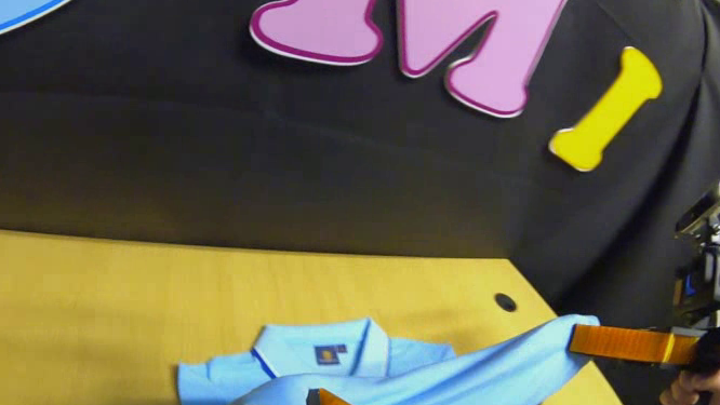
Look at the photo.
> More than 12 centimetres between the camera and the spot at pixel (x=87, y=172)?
Yes
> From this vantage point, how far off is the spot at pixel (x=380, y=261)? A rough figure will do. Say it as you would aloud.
Fifty-six centimetres
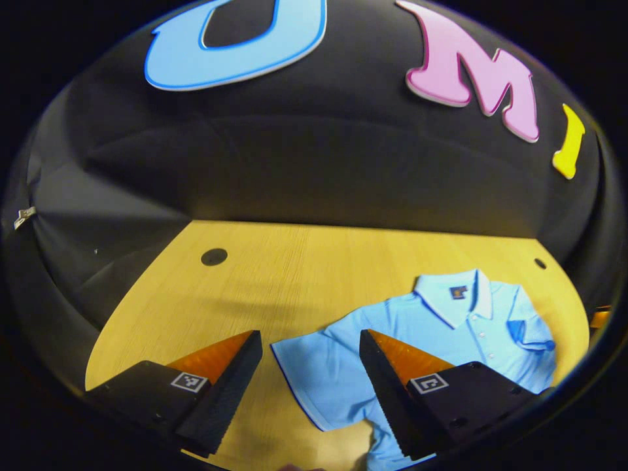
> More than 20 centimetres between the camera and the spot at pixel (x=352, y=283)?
Yes
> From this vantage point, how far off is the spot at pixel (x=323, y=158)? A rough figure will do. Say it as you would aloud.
Twenty-nine centimetres
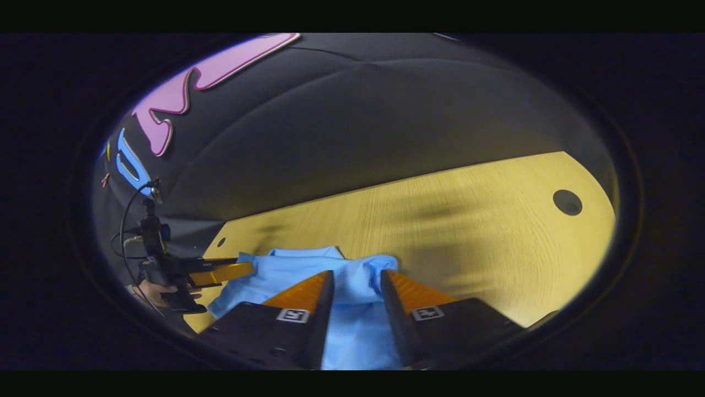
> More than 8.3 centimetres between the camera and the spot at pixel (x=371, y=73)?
Yes
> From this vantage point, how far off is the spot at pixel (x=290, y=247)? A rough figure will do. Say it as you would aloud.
Thirty-three centimetres
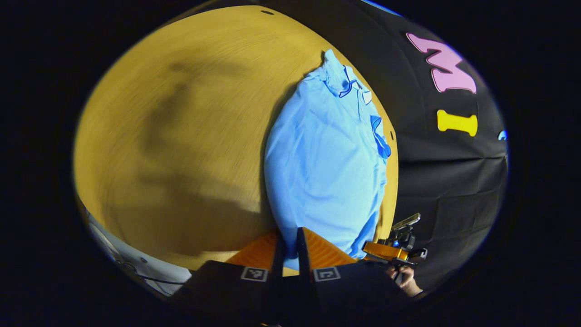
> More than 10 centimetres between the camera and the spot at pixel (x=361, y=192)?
Yes
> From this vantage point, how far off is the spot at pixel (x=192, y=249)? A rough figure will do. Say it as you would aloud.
Eight centimetres
